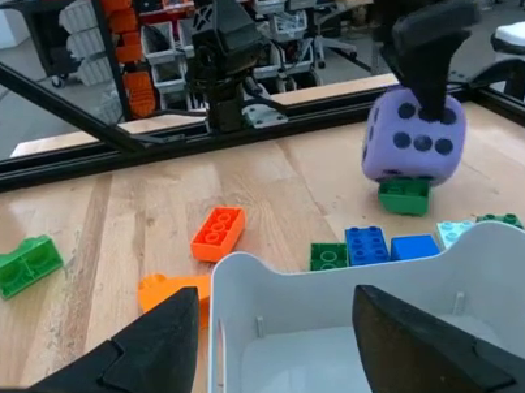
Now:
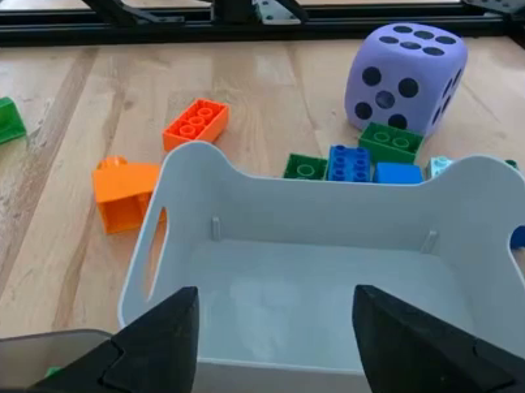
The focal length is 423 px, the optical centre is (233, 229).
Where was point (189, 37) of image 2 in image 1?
[191, 150]
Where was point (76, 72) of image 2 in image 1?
[96, 199]
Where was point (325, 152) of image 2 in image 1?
[340, 235]
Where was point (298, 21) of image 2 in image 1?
[285, 120]
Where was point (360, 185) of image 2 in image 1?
[384, 265]
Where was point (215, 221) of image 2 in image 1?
[260, 320]
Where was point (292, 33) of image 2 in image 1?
[280, 131]
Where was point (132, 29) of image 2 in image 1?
[139, 152]
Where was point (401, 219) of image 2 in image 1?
[429, 288]
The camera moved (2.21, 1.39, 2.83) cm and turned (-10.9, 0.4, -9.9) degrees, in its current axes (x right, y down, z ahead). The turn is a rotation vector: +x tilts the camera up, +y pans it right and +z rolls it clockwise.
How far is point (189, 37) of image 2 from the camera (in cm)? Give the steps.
Same point in image 1: (191, 150)
Lens distortion: small
Without the rotation = (191, 150) rotated by (10.9, -0.4, 9.9) degrees = (208, 56)
Parallax in x = 208 - 189 = 19 px
Pixels from centre = 208 - 233 = -25 px
Depth = (focal length * move right - pixels from centre * move ahead) / parallax = (423 * 2.21 - (-25) * 2.83) / 19 = (934.83 - (-70.75)) / 19 = 1005.58 / 19 = 52.9 cm
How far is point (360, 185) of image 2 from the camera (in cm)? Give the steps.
Same point in image 1: (384, 265)
Lens distortion: small
Without the rotation = (384, 265) rotated by (10.9, -0.4, 9.9) degrees = (379, 210)
Parallax in y = 210 - 185 = 25 px
Pixels from centre = 210 - 229 = -19 px
Depth = (focal length * move down - pixels from centre * move ahead) / parallax = (423 * 1.39 - (-19) * 2.83) / 25 = (587.97 - (-53.77)) / 25 = 641.74 / 25 = 25.7 cm
